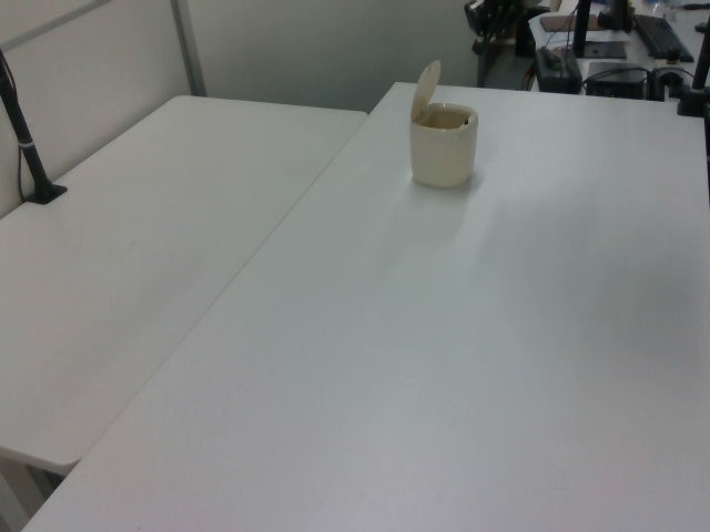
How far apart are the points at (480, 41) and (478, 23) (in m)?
0.052
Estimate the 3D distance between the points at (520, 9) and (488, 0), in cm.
9.1
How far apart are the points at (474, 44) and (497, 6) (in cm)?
9.0
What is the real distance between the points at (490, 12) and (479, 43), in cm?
6.7
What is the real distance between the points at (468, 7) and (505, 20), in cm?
7.7
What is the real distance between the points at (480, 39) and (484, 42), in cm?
0.9
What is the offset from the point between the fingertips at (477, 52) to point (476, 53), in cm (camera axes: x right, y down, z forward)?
-0.3, 0.4, -0.7
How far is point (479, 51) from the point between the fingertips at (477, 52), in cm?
1.6
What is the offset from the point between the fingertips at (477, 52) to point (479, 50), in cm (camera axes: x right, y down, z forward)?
0.1, 0.1, -1.6
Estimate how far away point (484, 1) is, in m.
1.129
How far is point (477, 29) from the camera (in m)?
1.160
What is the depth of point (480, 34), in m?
1.174
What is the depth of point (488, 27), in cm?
116.6
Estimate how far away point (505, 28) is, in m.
1.192
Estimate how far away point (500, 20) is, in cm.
116.6
